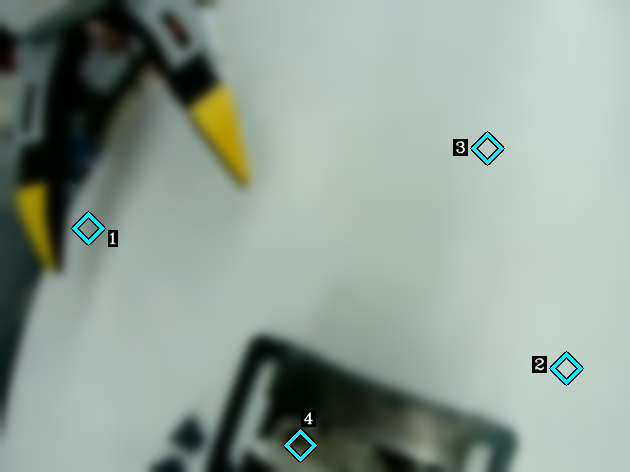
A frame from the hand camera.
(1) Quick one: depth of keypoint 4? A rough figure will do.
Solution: 14cm
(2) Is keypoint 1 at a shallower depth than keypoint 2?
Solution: No
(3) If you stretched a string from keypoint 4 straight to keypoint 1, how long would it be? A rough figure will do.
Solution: 21cm
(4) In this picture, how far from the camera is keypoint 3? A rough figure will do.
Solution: 22cm
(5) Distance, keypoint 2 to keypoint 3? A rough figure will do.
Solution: 13cm
